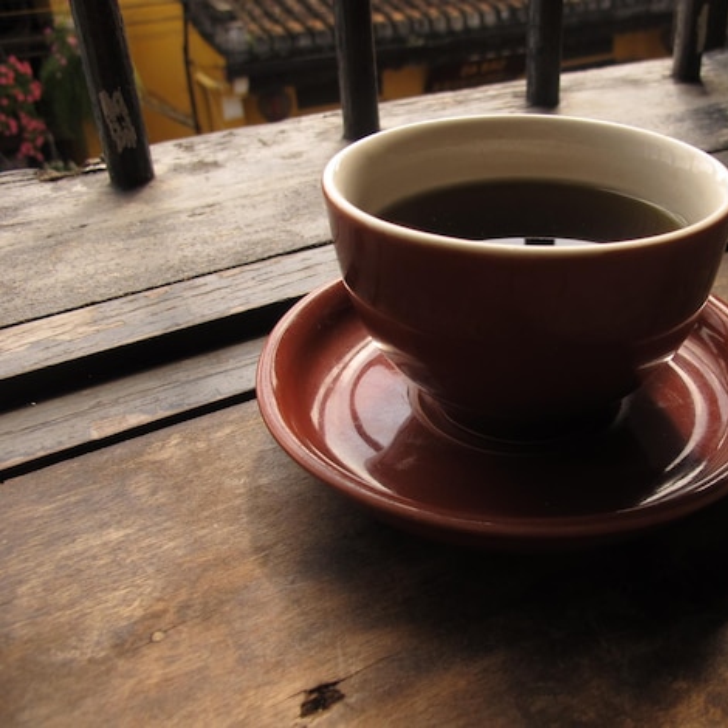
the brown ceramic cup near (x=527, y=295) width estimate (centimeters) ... 9
